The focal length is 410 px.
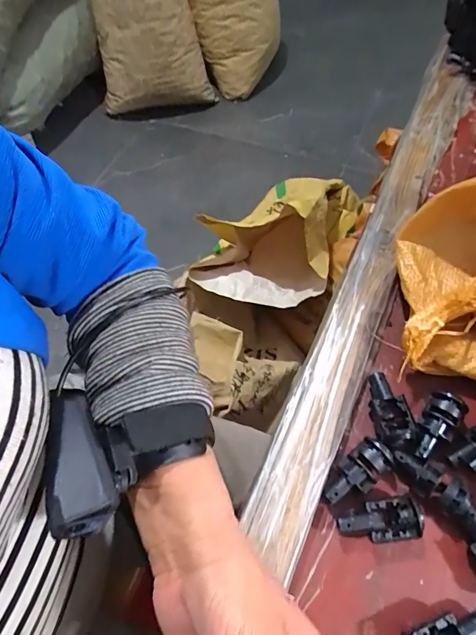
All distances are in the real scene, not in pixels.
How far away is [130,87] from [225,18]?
1.579ft

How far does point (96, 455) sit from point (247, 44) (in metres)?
1.930

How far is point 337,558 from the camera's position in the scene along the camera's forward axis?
0.273m

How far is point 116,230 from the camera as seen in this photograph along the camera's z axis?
0.864 ft

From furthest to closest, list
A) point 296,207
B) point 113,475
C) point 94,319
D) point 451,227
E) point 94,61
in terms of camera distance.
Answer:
1. point 94,61
2. point 296,207
3. point 451,227
4. point 94,319
5. point 113,475

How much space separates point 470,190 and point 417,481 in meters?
0.214

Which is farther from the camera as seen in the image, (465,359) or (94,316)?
(465,359)

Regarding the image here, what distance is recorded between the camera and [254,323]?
0.976 metres

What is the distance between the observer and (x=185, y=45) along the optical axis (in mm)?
1519

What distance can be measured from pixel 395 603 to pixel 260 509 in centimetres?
10.0

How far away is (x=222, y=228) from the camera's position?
0.863 meters

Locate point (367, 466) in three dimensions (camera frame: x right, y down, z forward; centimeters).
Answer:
(8.9, 10.2, 27.9)

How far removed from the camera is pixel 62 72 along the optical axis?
1.566 m

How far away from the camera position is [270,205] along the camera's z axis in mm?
1191

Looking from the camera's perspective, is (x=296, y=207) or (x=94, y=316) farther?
(x=296, y=207)

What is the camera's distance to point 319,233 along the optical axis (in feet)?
2.760

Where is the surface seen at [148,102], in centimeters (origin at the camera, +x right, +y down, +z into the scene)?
(-36.2, -87.0, 166.0)

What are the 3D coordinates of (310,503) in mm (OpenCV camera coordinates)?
(48, 124, 273)

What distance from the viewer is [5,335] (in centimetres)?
19.2

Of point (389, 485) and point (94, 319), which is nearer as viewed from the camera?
point (94, 319)

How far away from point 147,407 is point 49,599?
0.445 ft

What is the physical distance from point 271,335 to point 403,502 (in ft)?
2.254

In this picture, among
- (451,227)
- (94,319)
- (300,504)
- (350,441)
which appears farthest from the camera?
(451,227)
